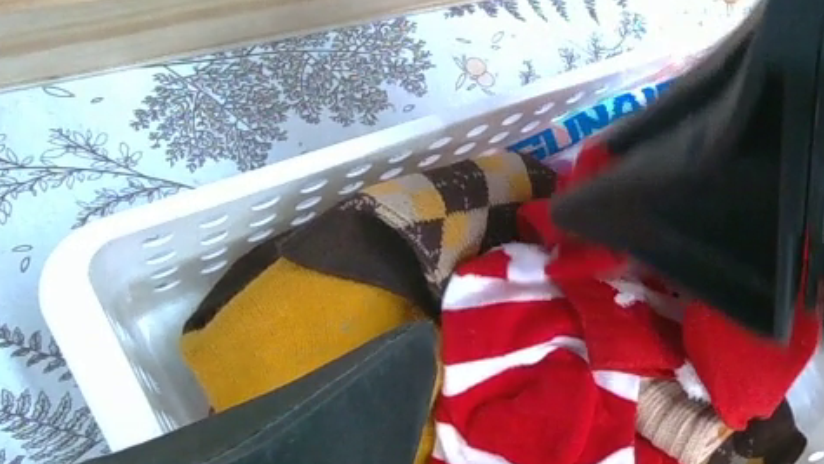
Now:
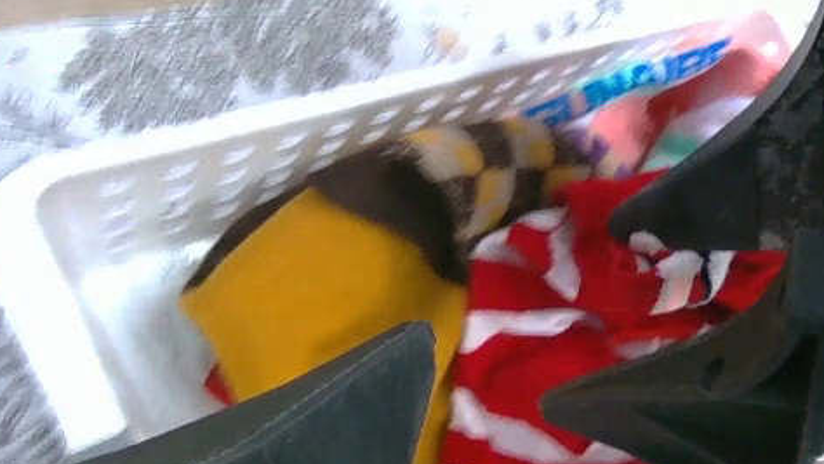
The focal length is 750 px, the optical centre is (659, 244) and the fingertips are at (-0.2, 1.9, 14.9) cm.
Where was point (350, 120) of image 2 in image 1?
[367, 165]
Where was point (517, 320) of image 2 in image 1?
[491, 355]
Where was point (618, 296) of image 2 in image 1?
[597, 325]
